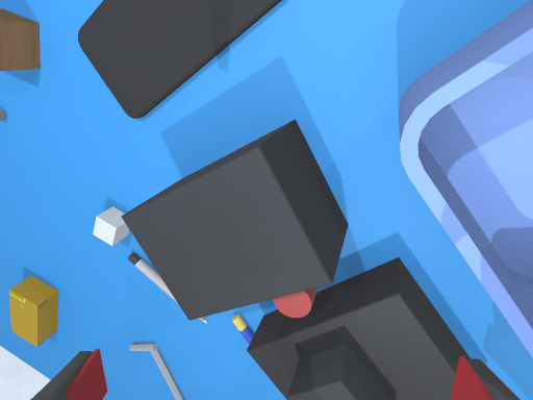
> Move the jaws to point at the phone at (160,43): how far each way?
76mm left and 110mm up
> Move the jaws to point at the box at (244,227): how far each way?
17mm left and 14mm up
> Move the jaws to point at the cube at (19,42): how far each way?
186mm left and 113mm up
